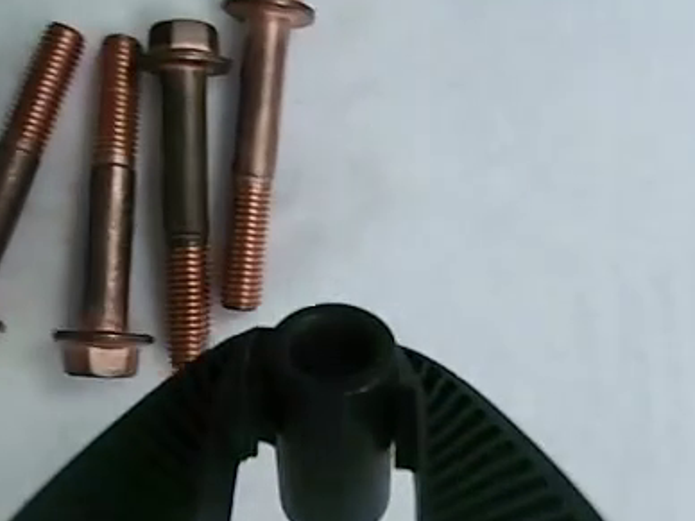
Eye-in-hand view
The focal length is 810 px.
Please tell me the depth of the black sleeve at (332, 448) as seen from the camera. Use cm. Leave out the unit.
12.3
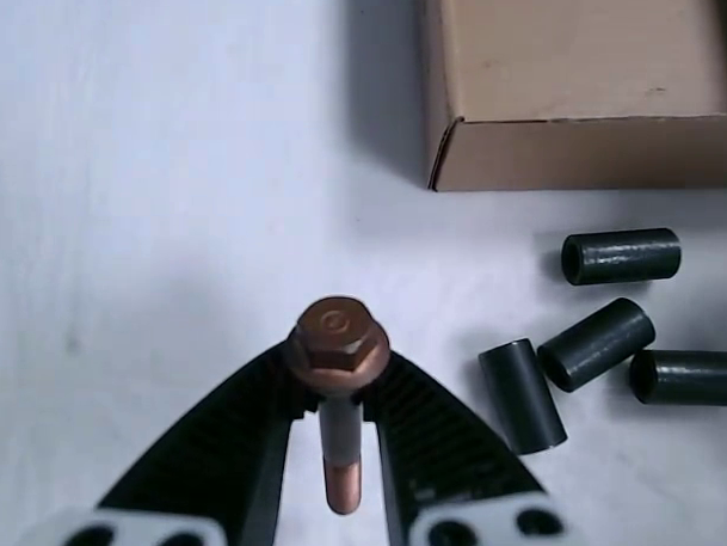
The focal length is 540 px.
Please tell me the depth of the brown cardboard box at (575, 166) as seen from the camera. Use cm. Leave out the unit.
18.7
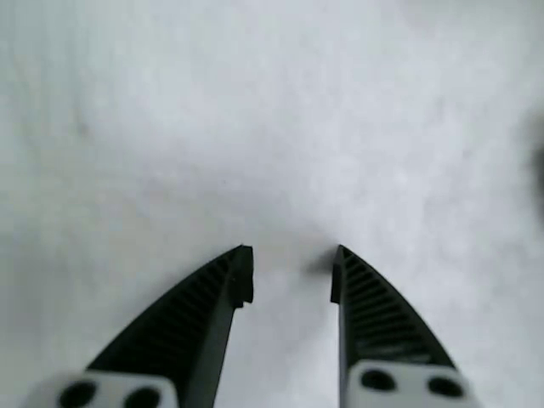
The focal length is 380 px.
Please tell me the depth of the spot at pixel (217, 229) as seen from the camera. Use cm. Leave out the unit.
12.3
